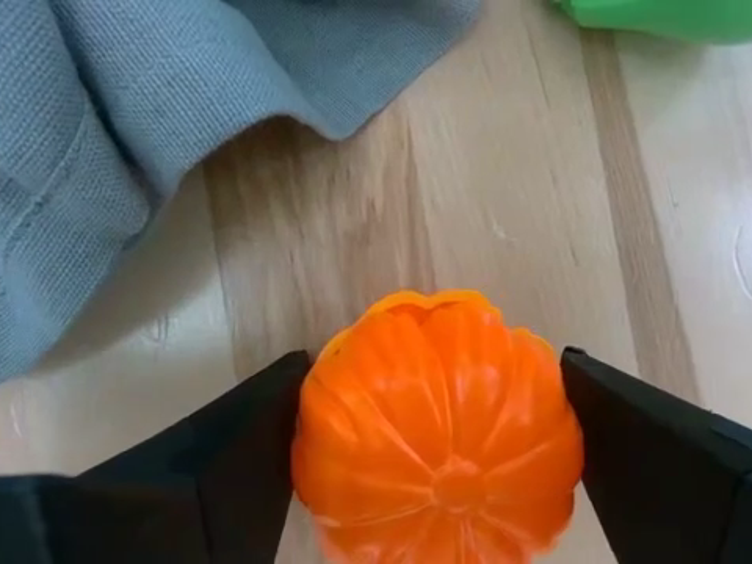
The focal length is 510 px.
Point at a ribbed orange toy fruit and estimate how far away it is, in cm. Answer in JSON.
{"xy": [437, 441], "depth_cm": 7.5}
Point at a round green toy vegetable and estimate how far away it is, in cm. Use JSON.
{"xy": [713, 24], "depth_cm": 9.8}
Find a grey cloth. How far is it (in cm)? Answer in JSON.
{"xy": [58, 101], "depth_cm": 6.2}
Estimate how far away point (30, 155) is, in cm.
6.5
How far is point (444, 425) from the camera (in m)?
0.075
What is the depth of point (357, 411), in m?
0.076
